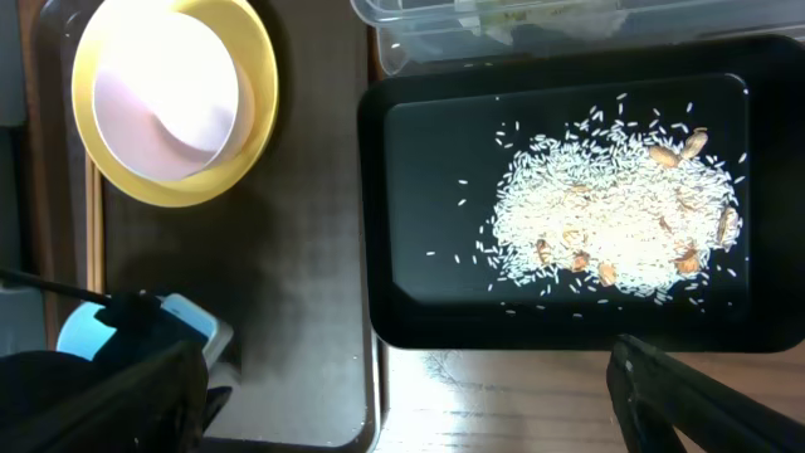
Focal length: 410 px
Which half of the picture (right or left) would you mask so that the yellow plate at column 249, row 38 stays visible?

Right

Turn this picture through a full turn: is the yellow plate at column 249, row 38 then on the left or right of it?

Left

